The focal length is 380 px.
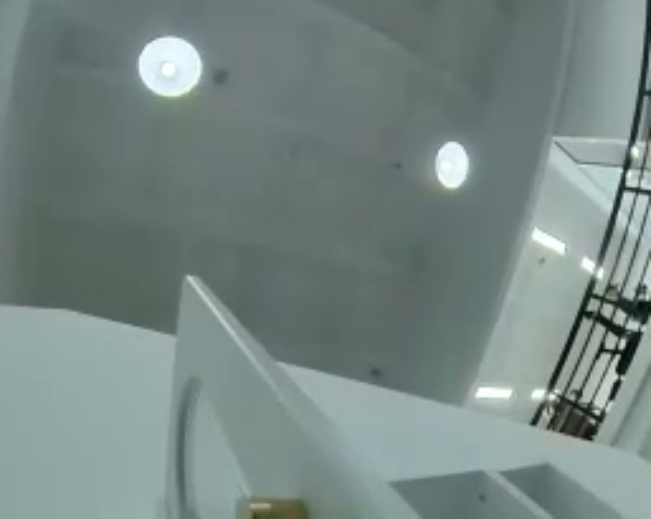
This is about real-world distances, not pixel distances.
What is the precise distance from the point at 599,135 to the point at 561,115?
2.550ft

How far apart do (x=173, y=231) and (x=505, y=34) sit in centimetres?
537.4

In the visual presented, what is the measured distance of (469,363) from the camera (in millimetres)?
5872

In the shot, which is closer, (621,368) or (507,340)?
(621,368)

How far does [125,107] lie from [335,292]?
3301 mm

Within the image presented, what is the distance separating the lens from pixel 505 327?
5683mm

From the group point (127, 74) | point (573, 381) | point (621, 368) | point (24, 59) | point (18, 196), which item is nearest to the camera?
point (24, 59)

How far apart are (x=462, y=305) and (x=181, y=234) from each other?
4118 mm

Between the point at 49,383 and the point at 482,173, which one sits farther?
the point at 482,173

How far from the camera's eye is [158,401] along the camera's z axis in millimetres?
1183

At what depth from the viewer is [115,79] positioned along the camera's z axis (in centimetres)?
359.5

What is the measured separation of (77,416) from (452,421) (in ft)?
5.54

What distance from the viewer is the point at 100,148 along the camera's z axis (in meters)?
3.66

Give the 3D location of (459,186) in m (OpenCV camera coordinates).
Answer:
(1.886, -1.082, 5.477)

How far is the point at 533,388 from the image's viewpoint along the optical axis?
605.8 cm

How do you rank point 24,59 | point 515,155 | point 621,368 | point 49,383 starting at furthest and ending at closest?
1. point 515,155
2. point 621,368
3. point 24,59
4. point 49,383

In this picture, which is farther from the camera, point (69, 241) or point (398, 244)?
point (398, 244)

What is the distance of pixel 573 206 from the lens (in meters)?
5.85

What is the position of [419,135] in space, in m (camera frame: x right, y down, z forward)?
(1.223, -1.657, 5.133)

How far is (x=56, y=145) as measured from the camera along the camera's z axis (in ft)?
11.20

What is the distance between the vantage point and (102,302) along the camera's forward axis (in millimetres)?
3948

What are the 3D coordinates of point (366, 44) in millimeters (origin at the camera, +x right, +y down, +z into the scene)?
(509, -2661, 4676)

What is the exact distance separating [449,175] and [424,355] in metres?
2.69
